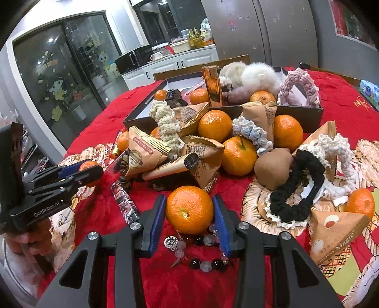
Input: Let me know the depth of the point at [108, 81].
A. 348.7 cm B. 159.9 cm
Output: B
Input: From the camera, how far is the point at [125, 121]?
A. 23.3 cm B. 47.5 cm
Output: A
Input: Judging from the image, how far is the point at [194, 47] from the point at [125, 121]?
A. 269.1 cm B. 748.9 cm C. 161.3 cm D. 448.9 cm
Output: C
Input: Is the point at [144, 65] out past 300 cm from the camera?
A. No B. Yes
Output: A
